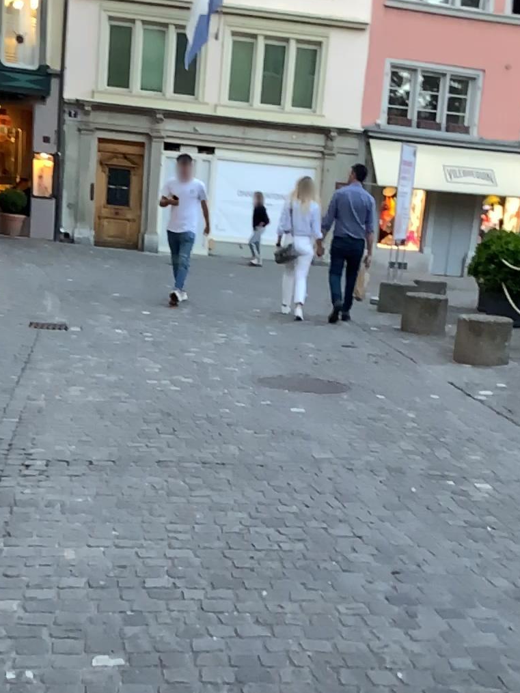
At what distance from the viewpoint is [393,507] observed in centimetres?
463

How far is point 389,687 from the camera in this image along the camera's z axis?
2.88 metres

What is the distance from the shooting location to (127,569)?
364cm

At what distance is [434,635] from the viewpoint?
10.7 ft

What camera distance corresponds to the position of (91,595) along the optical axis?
3.40 meters

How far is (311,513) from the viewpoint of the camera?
4.44m

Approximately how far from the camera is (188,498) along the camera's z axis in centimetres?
450
